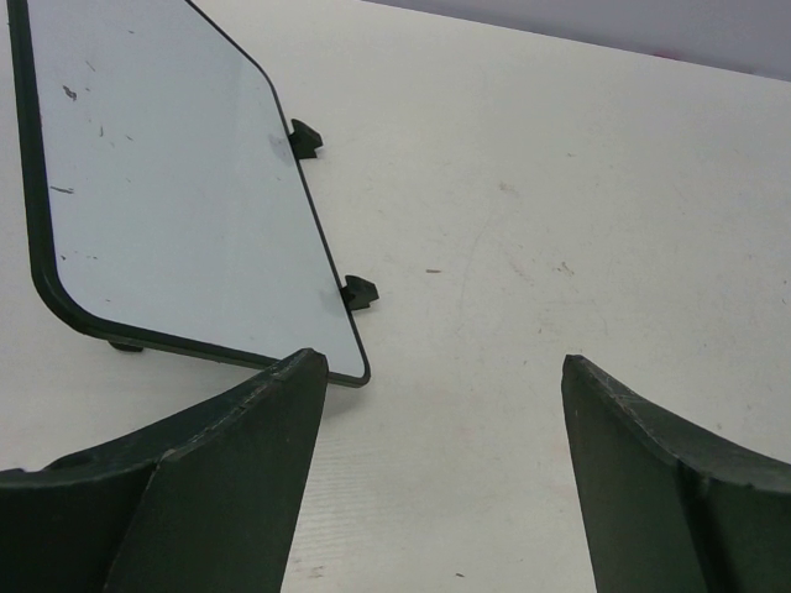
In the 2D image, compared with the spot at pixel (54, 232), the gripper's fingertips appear lower.
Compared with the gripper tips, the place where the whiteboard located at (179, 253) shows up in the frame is higher.
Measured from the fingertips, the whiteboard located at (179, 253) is 6.1 inches away.
